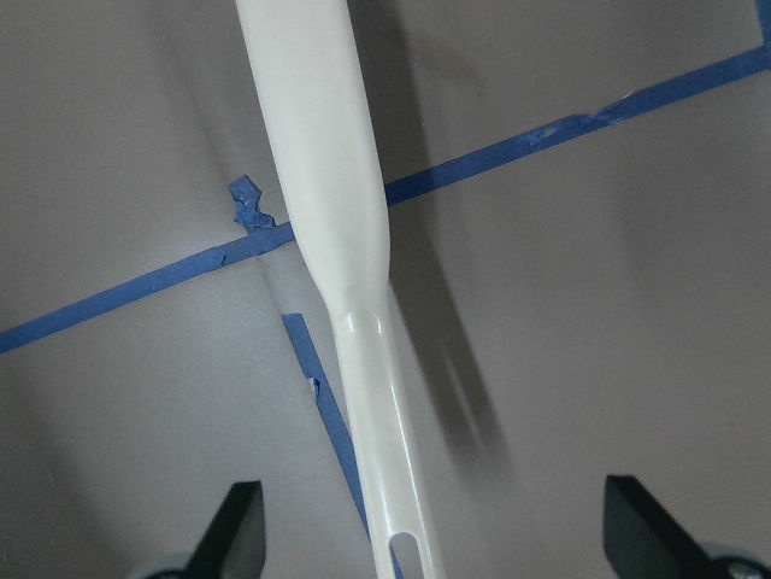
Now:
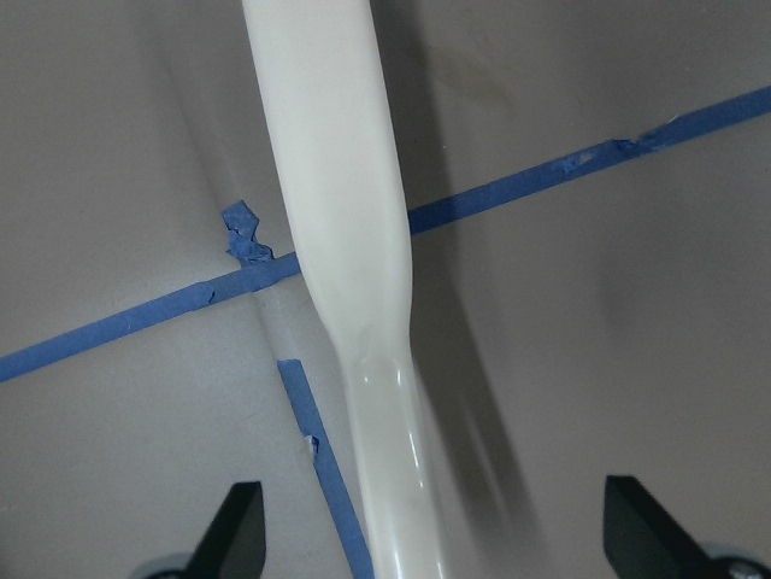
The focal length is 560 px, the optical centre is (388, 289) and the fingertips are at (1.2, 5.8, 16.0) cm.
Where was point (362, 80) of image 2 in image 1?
[342, 75]
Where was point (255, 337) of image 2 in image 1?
[262, 294]
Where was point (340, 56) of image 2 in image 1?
[322, 55]
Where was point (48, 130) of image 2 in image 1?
[74, 115]
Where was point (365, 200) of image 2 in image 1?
[348, 181]
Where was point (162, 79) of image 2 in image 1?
[171, 67]
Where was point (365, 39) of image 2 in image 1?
[344, 38]
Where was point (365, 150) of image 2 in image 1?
[347, 137]
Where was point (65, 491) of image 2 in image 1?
[108, 425]
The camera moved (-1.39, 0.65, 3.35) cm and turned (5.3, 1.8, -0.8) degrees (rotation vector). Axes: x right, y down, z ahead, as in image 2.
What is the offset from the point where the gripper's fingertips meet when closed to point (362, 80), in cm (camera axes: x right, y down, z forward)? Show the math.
Same point in image 1: (342, 75)
Lens distortion: small
With the camera's turn undone = (342, 75) rotated by (-5.3, -1.8, 0.8) degrees = (328, 131)
Disparity in y = 131 − 80 = 51 px
Pixels from centre = 131 − 289 = -158 px
Depth = (focal length × move down − pixels from centre × move ahead) ÷ disparity = (560 × 0.65 − (-158) × 3.35) ÷ 51 = (364 − (-529.3)) ÷ 51 = 893.3 ÷ 51 = 17.5 cm
Right of the camera = (x − centre x) × depth ÷ focal length = (362 − 388) × 17.5 ÷ 560 = -0.8 cm
Down from the camera = (y − centre y) × depth ÷ focal length = (80 − 289) × 17.5 ÷ 560 = -6.5 cm
Offset = (right, down, depth) − fingertips = (-0.8, -6.5, 17.5) − (1.2, 5.8, 16.0) = (-2.0, -12.3, 1.5) cm
Would the fingertips close on that exact spot? no
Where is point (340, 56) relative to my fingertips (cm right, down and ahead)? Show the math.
Same point in image 1: (322, 55)
Lens distortion: small
With the camera's turn undone = (322, 55) rotated by (-5.3, -1.8, 0.8) degrees = (309, 112)
Disparity in y = 112 − 56 = 56 px
Pixels from centre = 112 − 289 = -177 px
Depth = (focal length × move down − pixels from centre × move ahead) ÷ disparity = (560 × 0.65 − (-177) × 3.35) ÷ 56 = (364 − (-592.95)) ÷ 56 = 956.95 ÷ 56 = 17.1 cm
Right of the camera = (x − centre x) × depth ÷ focal length = (340 − 388) × 17.1 ÷ 560 = -1.5 cm
Down from the camera = (y − centre y) × depth ÷ focal length = (56 − 289) × 17.1 ÷ 560 = -7.1 cm
Offset = (right, down, depth) − fingertips = (-1.5, -7.1, 17.1) − (1.2, 5.8, 16.0) = (-2.7, -12.9, 1.1) cm
Would the fingertips close on that exact spot? no
